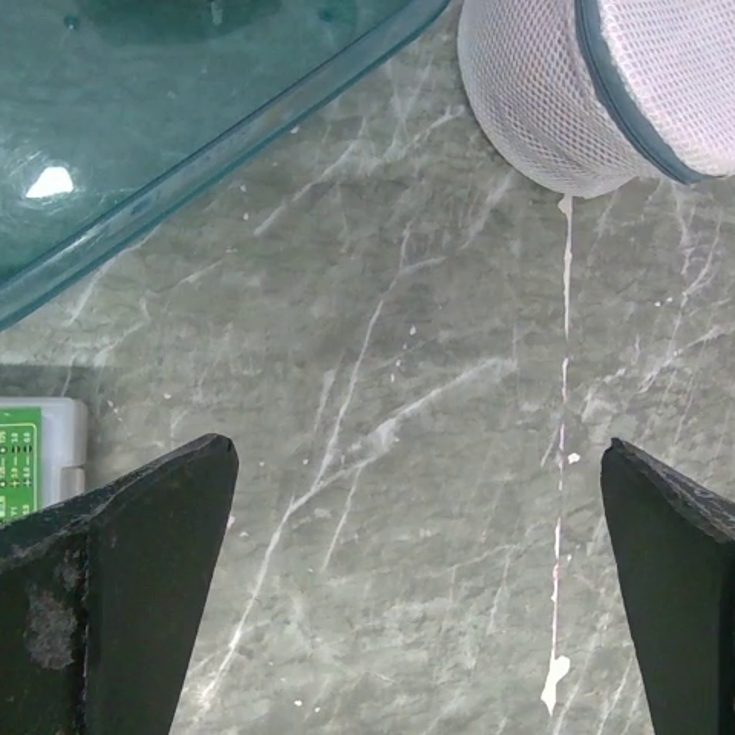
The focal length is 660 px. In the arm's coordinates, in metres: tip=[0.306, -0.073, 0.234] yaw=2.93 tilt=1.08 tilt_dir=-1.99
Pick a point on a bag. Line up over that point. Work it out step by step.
Bag: pixel (622, 88)
Spot straight below the gripper: (286, 463)
Error right in the image: about 0.119 m
Error up in the image: about 0.163 m
Image right, in the arm's axes = (cos(yaw), sin(yaw)) = (cos(2.93), sin(2.93)) = (-0.978, 0.210)
Image up, in the arm's axes = (-sin(yaw), cos(yaw)) = (-0.210, -0.978)
Move = error right * image right + error up * image up = 0.119 * (-0.978, 0.210) + 0.163 * (-0.210, -0.978) = (-0.151, -0.134) m
New position = tip + move = (0.306, -0.073) + (-0.151, -0.134) = (0.155, -0.207) m
Length of the move = sqrt((-0.151)^2 + (-0.134)^2) = 0.202 m
Lined up before the move (within 0.02 m)? 0.202 >= 0.02, so no
